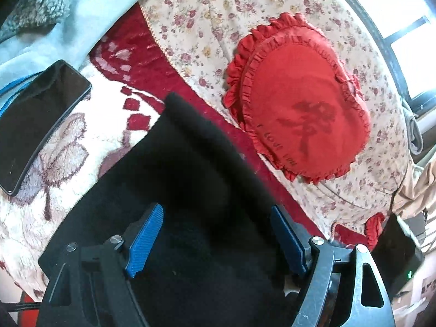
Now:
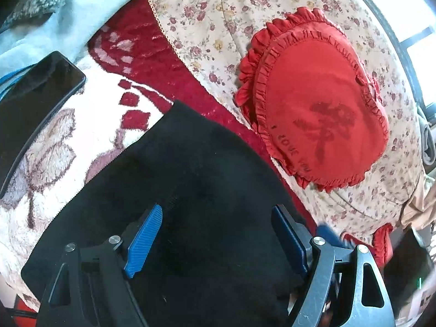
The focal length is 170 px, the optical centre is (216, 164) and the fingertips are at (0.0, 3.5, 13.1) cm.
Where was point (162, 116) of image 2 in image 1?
[161, 116]
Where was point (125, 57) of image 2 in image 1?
[123, 66]
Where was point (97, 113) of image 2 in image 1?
[104, 117]
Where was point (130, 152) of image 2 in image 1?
[136, 149]
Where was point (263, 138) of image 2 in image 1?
[250, 135]
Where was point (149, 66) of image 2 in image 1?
[146, 73]
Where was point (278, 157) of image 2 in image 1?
[265, 153]
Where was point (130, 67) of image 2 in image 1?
[129, 75]
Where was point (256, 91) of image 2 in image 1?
[242, 93]
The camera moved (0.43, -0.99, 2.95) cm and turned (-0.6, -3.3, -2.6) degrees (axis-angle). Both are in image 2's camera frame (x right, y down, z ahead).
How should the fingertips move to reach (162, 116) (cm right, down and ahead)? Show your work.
Same point in image 1: (161, 116)
Lens distortion: too large to triangulate
Estimated depth ≈ 17.9 cm
Right of the camera ≈ -6.2 cm
Down from the camera ≈ -5.4 cm
Offset = (right, down, depth) - fingertips = (-6.2, -5.4, 17.9) - (0.0, 3.5, 13.1) = (-6.2, -8.9, 4.8) cm
Would the fingertips close on that exact spot? no
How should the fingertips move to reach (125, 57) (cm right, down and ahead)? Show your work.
Same point in image 1: (123, 66)
Lens distortion: too large to triangulate
Estimated depth ≈ 18.2 cm
Right of the camera ≈ -13.2 cm
Down from the camera ≈ -15.4 cm
Offset = (right, down, depth) - fingertips = (-13.2, -15.4, 18.2) - (0.0, 3.5, 13.1) = (-13.2, -18.9, 5.1) cm
Would the fingertips close on that exact spot? no
